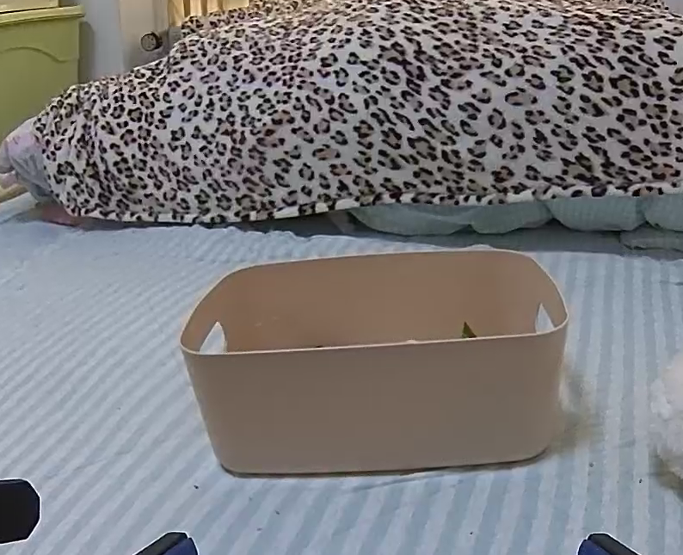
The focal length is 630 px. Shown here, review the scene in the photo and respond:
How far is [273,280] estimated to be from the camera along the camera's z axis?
0.627 metres

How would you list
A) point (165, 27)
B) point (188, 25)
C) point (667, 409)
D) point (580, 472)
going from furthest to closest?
point (165, 27)
point (188, 25)
point (580, 472)
point (667, 409)

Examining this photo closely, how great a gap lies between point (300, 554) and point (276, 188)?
69.0cm

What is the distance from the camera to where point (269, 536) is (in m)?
0.422

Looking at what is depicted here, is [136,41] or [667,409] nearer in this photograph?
[667,409]

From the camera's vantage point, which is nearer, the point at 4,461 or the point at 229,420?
the point at 229,420

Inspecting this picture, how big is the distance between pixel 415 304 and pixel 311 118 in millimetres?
441

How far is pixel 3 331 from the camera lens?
0.783 meters

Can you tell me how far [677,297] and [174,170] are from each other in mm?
807

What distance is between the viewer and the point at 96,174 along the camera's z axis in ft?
3.679

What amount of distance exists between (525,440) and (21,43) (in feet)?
5.186

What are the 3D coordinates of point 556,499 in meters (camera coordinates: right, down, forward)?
(0.156, 0.158, 0.428)

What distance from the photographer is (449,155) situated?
89.8 centimetres

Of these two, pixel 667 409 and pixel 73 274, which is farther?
pixel 73 274

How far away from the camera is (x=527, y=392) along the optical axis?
1.452ft

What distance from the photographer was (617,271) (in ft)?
2.601

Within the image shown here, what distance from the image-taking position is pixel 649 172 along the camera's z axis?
2.637ft

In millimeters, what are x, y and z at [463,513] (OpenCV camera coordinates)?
(85, 165, 428)

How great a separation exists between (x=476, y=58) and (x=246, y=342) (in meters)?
0.534

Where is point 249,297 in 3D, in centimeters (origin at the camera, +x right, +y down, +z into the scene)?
(-8.9, 1.8, 62.3)

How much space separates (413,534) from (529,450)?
0.117 meters

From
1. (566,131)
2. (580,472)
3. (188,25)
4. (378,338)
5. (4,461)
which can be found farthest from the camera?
(188,25)

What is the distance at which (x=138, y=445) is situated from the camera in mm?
538
